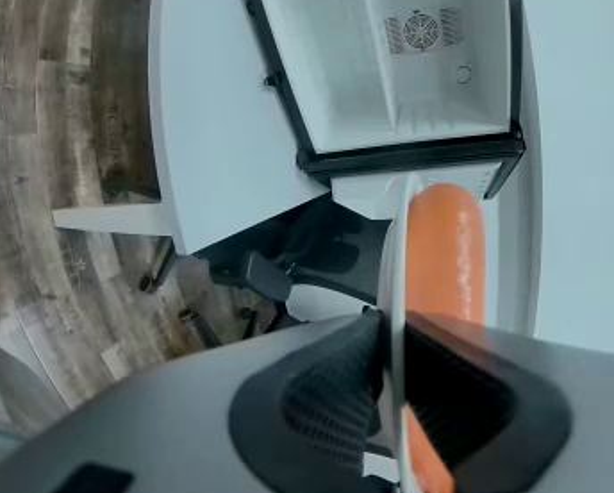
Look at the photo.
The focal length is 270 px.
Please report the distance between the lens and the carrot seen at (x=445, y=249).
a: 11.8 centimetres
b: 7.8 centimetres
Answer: a
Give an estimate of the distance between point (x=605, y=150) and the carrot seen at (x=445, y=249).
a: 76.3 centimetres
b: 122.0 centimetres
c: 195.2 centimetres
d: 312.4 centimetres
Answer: b
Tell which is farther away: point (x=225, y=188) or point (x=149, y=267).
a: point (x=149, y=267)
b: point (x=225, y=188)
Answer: a
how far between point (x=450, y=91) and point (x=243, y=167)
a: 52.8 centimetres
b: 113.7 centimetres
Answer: a
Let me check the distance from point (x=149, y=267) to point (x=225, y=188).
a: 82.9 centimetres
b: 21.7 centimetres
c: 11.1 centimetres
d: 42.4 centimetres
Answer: a
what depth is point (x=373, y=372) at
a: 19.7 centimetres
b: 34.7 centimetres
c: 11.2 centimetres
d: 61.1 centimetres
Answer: c
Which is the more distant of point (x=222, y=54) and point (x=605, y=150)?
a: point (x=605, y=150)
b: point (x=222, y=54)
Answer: a
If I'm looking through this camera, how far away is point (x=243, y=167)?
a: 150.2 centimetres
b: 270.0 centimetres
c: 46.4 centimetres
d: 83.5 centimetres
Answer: c
